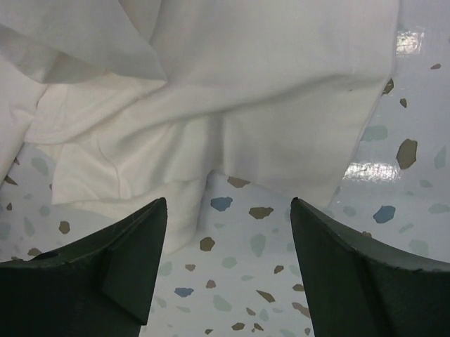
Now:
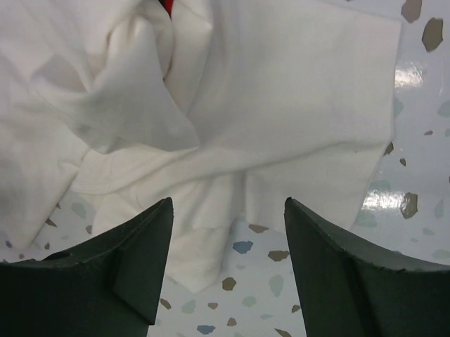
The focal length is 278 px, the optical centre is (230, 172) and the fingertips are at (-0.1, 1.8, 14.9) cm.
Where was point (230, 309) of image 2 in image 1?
[208, 270]
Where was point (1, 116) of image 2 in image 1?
out of view
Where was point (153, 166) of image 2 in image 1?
[114, 107]
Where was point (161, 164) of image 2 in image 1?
[123, 104]
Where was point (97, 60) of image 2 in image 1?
out of view
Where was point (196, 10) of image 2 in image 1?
out of view
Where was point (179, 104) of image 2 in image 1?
[137, 26]
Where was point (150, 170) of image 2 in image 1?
[110, 112]
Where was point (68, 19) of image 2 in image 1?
out of view
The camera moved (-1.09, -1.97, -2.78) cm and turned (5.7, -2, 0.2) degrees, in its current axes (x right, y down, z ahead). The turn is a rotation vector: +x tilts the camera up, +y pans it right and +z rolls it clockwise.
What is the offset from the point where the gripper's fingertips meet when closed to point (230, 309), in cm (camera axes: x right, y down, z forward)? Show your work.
In image 1: (208, 270)
Lens distortion: small
Without the rotation = (208, 270) rotated by (-5.7, 2, -0.2) degrees = (217, 302)
Parallax in x = 217 − 230 = -13 px
Pixels from centre = 217 − 230 = -13 px
Depth = (focal length × move right − pixels from centre × move ahead) / parallax = (278 × (-1.09) − (-13) × (-2.78)) / (-13) = (-303.02 − 36.14) / (-13) = -339.16 / (-13) = 26.1 cm
Right of the camera = (x − centre x) × depth / focal length = (230 − 230) × 26.1 / 278 = 0.0 cm
Down from the camera = (y − centre y) × depth / focal length = (309 − 172) × 26.1 / 278 = 12.9 cm
From the fingertips = (right, down, depth) − fingertips = (0.0, 12.9, 26.1) − (-0.1, 1.8, 14.9) = (0.1, 11.1, 11.2) cm
If I closed now, would that point be between the fingertips? no
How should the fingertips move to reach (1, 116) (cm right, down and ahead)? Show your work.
In image 1: out of view, so can't triangulate
Depth ≈ 25.6 cm
Right of the camera ≈ -21.4 cm
Down from the camera ≈ -5.2 cm
From the fingertips = (right, down, depth) − fingertips = (-21.4, -5.2, 25.6) − (-0.1, 1.8, 14.9) = (-21.3, -7.0, 10.7) cm
If I closed now, would that point be between the fingertips? no
